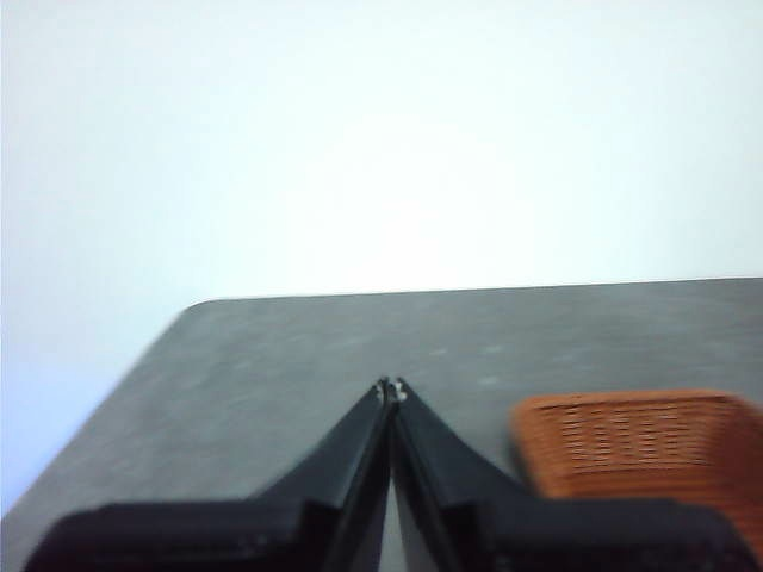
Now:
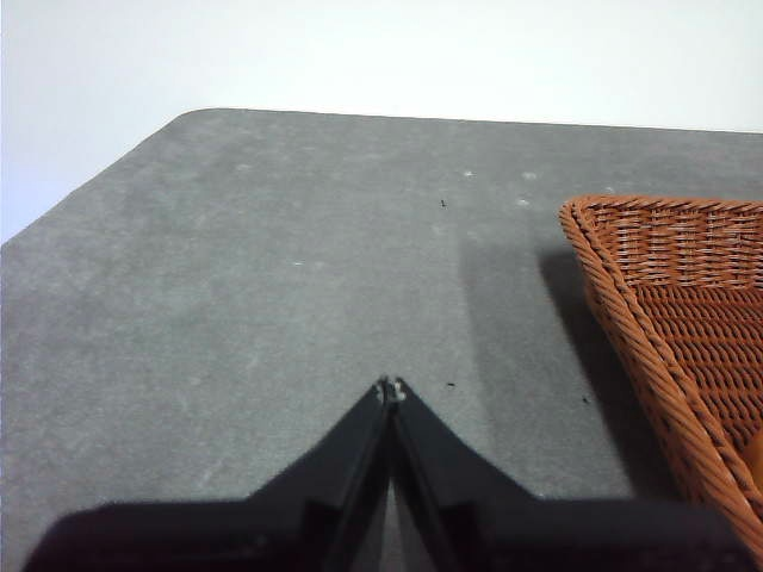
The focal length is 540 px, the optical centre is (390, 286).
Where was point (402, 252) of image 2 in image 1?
hidden
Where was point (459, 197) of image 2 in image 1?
[432, 380]
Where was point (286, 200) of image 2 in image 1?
[281, 400]
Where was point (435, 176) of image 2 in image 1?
[410, 359]
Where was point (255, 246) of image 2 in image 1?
[256, 456]
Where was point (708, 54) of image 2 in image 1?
[635, 221]
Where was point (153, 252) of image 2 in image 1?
[166, 473]
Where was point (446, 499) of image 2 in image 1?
on the gripper
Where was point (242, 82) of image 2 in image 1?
[237, 278]
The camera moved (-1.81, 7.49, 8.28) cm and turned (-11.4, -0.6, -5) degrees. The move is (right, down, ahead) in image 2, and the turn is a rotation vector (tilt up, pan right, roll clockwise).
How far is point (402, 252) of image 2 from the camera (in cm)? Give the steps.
Same point in image 1: hidden, so can't triangulate
Estimated depth ≈ 42.9 cm
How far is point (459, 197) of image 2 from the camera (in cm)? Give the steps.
Same point in image 1: (432, 380)
Lens distortion: small
With the camera's turn undone = (432, 380) rotated by (11.4, 0.6, 5) degrees = (433, 275)
Shift in y = 275 − 197 = 78 px
Pixels from centre = 275 − 286 = -11 px
Depth = (focal length × move down − pixels from centre × move ahead) ÷ shift = (540 × 7.49 − (-11) × 8.28) ÷ 78 = (4044.6 − (-91.08)) ÷ 78 = 4135.68 ÷ 78 = 53.0 cm
